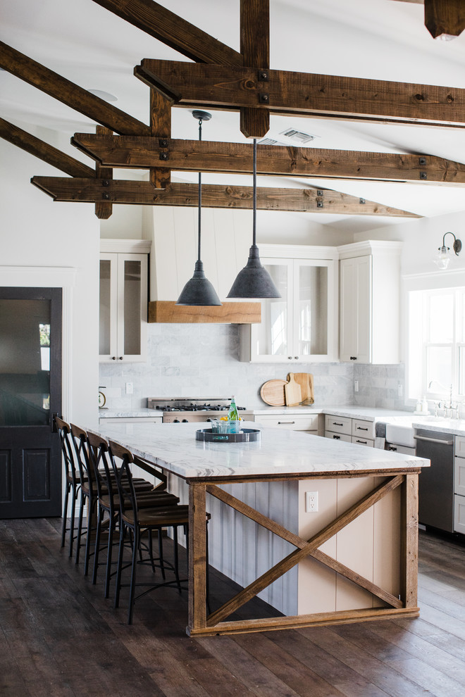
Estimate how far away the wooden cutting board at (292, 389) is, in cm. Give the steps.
Opposite edges: (291, 372), (294, 405)
Actual size ~ 36.1 cm
Apparent size = sqrt((294 - 291)**2 + (405 - 372)**2) = 33 px
Focal length ~ 760 px
Depth = focal length * actual size / apparent size = 760 * 36.1 / 33 = 831.4 cm
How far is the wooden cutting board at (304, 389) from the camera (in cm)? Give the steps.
Opposite edges: (299, 372), (299, 404)
Actual size ~ 34.7 cm
Apparent size = 404 - 372 = 32 px
Depth = focal length * actual size / apparent size = 760 * 34.7 / 32 = 824.1 cm
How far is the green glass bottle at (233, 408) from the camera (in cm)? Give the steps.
Opposite edges: (233, 395), (233, 421)
Actual size ~ 16.8 cm
Apparent size = 421 - 395 = 26 px
Depth = focal length * actual size / apparent size = 760 * 16.8 / 26 = 491.1 cm
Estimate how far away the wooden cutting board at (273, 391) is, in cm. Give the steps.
Opposite edges: (259, 392), (284, 392)
Actual size ~ 26.9 cm
Apparent size = 284 - 259 = 25 px
Depth = focal length * actual size / apparent size = 760 * 26.9 / 25 = 817.8 cm
